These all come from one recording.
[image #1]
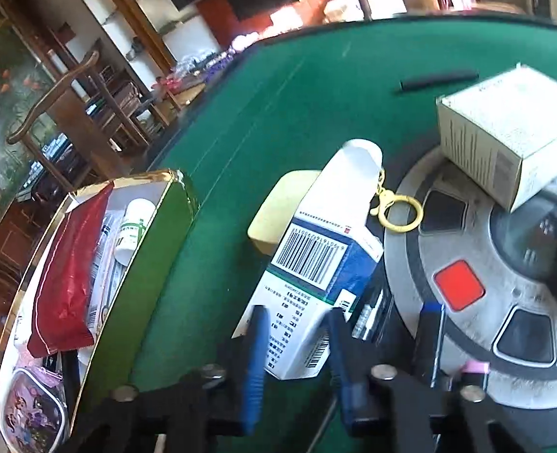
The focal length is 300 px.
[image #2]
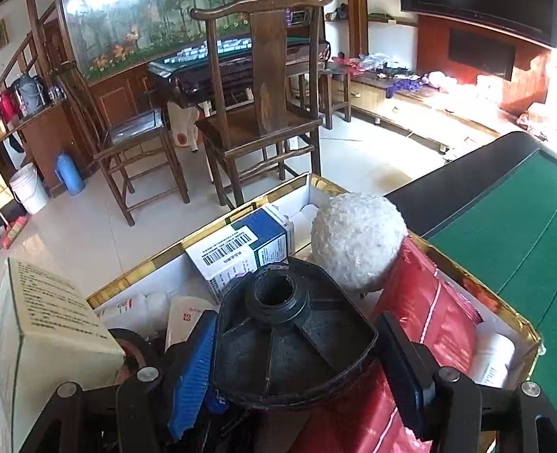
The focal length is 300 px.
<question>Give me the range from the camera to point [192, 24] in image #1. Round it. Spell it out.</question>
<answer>Two hundred two centimetres</answer>
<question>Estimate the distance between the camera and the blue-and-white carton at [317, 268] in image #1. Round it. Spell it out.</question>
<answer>Twelve centimetres</answer>
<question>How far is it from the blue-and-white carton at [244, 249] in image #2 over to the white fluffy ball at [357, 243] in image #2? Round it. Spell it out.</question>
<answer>Eight centimetres</answer>
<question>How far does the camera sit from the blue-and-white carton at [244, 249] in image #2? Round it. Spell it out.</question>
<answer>Twenty centimetres</answer>
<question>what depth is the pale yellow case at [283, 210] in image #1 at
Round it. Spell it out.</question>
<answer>Eighteen centimetres</answer>
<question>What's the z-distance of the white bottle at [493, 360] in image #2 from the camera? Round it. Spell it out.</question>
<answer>Thirteen centimetres</answer>
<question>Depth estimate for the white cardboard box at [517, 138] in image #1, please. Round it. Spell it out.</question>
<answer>Eleven centimetres</answer>
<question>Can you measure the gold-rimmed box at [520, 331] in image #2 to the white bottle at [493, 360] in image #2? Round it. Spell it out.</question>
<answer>Three centimetres</answer>
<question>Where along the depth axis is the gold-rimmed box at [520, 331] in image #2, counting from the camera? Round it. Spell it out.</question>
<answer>Fourteen centimetres</answer>
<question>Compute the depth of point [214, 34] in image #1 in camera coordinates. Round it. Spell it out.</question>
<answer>Two hundred seven centimetres</answer>
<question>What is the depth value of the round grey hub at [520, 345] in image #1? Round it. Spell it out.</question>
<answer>Ten centimetres</answer>
